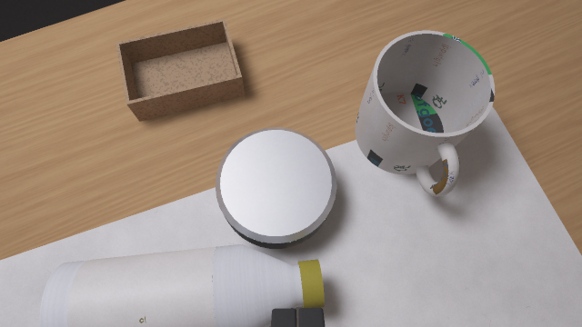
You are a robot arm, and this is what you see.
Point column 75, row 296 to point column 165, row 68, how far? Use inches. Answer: 7.7
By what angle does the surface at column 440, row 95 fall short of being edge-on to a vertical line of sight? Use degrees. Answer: 2
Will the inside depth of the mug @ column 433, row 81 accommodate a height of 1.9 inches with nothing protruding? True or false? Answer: True
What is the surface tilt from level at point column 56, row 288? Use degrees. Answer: 23
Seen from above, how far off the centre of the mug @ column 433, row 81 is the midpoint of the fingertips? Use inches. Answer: 6.5
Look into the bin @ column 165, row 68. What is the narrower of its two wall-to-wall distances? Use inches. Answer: 2.1
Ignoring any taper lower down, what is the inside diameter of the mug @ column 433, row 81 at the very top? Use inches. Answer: 2.9
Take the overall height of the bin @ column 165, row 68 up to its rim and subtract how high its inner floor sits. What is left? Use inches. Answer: 1.1
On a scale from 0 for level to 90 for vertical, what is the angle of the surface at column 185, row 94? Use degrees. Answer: 89
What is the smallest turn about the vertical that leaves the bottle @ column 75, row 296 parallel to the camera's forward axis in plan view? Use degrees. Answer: 80
